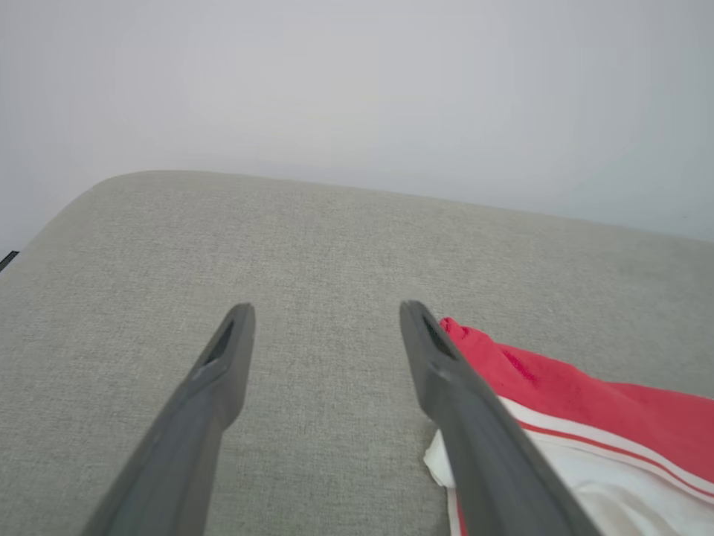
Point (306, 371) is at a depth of 9.2 inches.
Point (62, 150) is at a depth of 20.8 inches.
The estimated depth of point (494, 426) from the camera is 2.6 inches.
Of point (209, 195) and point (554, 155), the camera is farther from point (554, 155).
